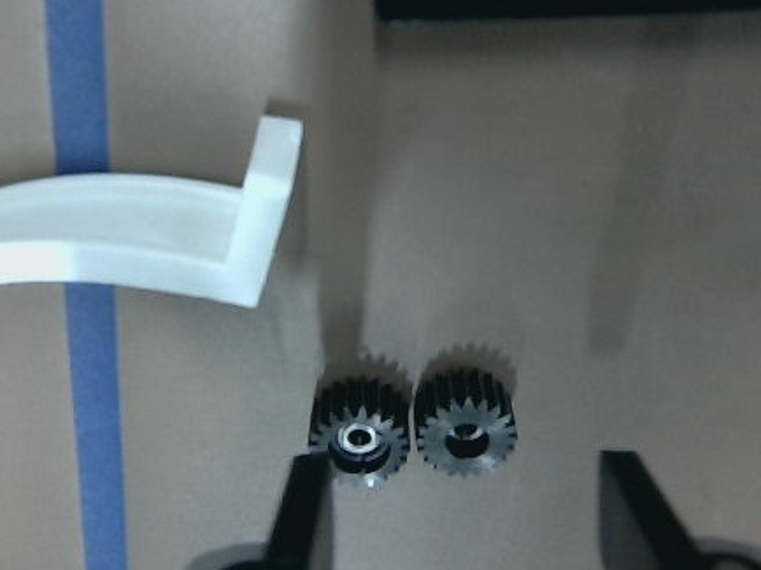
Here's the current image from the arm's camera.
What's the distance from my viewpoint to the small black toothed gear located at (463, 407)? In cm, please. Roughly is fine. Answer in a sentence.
From the look of it, the small black toothed gear located at (463, 407) is 17 cm from the camera.
